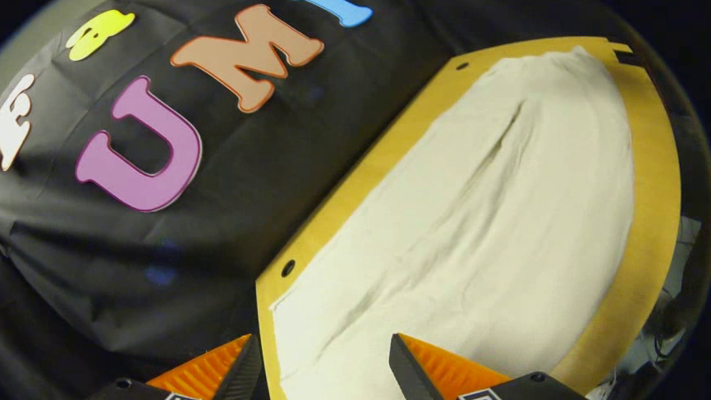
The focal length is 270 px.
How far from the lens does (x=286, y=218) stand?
66.7 centimetres

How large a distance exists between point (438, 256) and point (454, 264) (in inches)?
1.15

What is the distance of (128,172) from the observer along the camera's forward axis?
1.382 feet

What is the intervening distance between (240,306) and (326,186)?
450 millimetres

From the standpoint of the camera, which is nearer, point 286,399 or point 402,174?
point 286,399

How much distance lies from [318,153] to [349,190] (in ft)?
0.447

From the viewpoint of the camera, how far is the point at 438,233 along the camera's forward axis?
13.16 inches

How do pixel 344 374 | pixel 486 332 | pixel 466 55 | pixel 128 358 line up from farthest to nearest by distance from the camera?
pixel 466 55 → pixel 128 358 → pixel 344 374 → pixel 486 332

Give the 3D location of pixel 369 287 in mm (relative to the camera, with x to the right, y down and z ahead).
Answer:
(22, 140, 352)

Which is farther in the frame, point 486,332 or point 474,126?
point 474,126

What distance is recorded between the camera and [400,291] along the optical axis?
308 mm

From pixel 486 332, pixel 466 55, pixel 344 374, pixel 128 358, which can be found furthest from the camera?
pixel 466 55

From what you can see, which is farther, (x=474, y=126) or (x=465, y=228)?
(x=474, y=126)

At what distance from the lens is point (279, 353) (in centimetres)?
37.0

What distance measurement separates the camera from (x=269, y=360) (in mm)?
374

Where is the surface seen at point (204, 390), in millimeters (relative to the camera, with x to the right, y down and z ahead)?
(-56, 82, 62)

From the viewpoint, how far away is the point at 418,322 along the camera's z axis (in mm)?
254

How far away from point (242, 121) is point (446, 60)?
0.730 meters

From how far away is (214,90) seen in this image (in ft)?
1.621

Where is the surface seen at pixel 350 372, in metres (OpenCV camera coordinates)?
(0.001, 0.233, 0.253)

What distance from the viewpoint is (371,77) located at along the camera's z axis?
665mm

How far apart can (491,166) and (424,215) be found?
0.427 ft

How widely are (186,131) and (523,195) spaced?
2.086 feet
